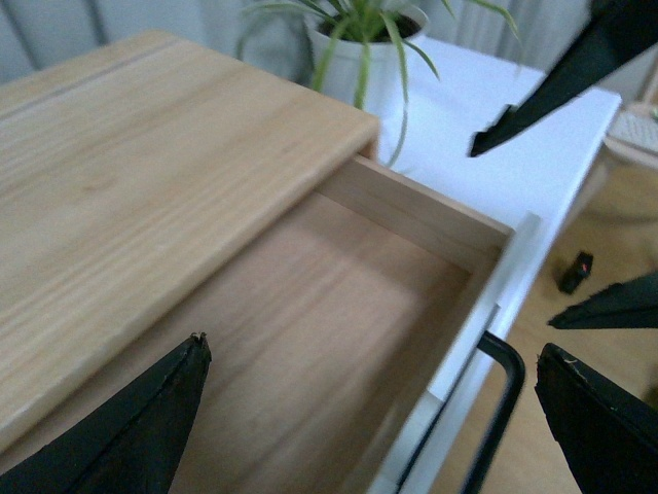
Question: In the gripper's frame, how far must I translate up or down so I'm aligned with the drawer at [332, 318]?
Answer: down by 115 mm

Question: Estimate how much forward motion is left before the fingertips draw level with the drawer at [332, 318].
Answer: ~150 mm

